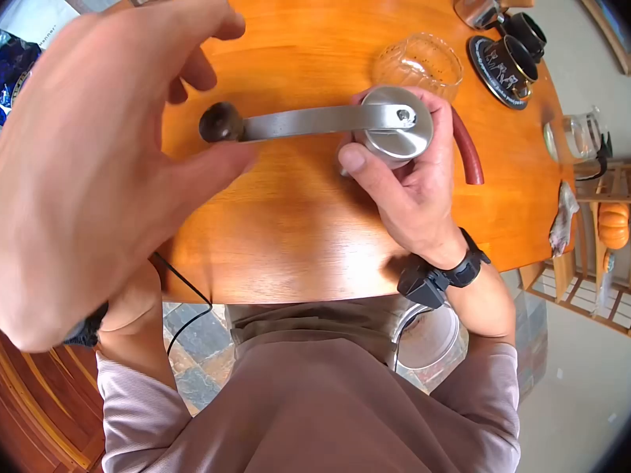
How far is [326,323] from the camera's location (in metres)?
0.445

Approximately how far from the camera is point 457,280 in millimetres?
210

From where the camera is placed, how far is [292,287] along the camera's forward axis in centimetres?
27.0

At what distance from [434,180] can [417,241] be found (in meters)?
0.051

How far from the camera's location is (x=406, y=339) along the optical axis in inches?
37.93

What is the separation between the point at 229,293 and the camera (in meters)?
0.261

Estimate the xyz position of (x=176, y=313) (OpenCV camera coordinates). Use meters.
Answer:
(-0.672, 0.382, 1.004)

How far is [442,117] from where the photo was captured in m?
0.133

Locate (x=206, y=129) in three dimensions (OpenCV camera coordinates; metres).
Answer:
(-0.058, -0.057, 0.111)

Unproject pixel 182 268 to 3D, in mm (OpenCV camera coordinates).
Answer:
(-154, 38, 250)

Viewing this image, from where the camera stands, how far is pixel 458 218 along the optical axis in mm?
278

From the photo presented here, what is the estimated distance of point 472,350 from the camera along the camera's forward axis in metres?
0.260

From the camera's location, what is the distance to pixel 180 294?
262mm
